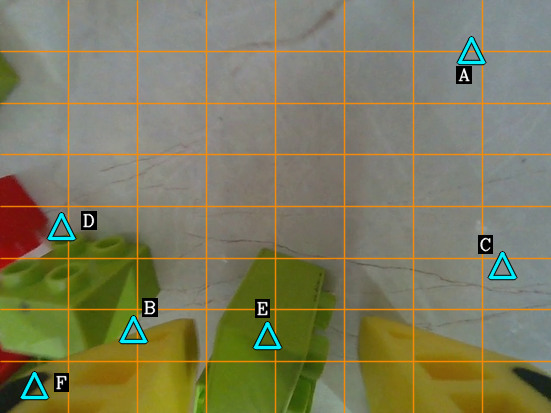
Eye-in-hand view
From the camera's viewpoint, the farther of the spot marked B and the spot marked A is the spot marked B.
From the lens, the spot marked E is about 7 cm away.
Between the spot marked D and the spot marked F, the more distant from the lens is the spot marked D.
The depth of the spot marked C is 8 cm.
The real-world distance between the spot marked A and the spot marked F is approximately 10 cm.
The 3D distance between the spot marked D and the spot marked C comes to 13 cm.
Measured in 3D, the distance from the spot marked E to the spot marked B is 8 cm.
